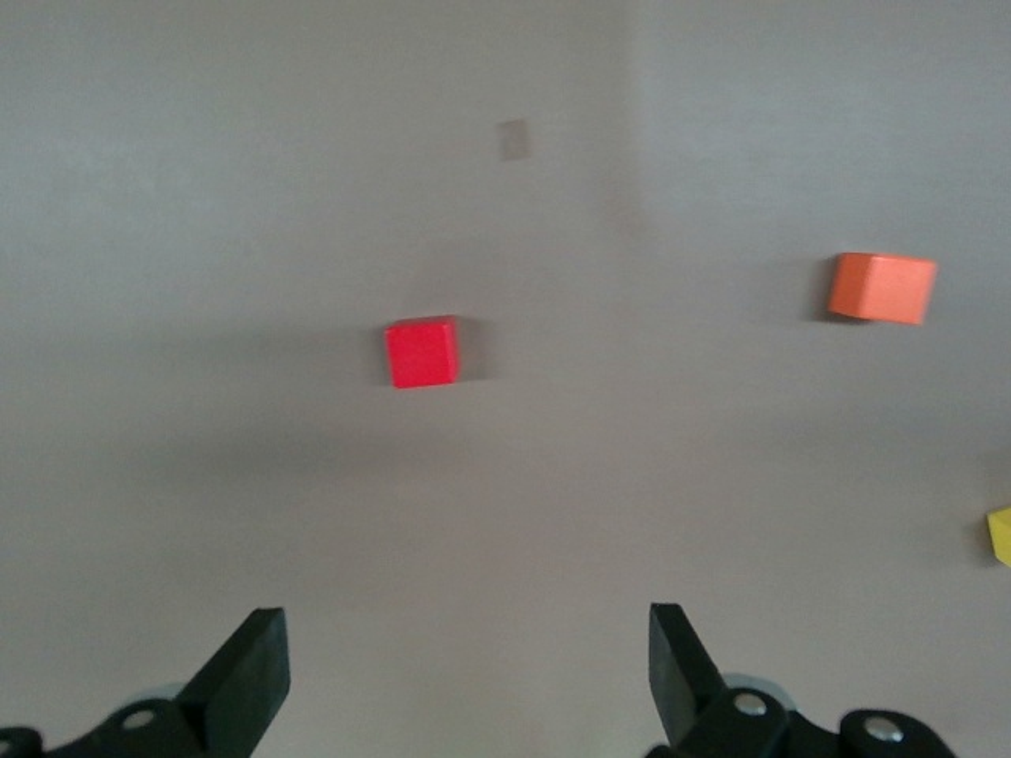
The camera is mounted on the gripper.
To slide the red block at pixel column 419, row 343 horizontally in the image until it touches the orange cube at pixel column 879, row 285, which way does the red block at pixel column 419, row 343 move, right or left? right
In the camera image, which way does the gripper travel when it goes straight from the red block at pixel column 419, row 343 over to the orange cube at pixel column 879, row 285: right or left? right
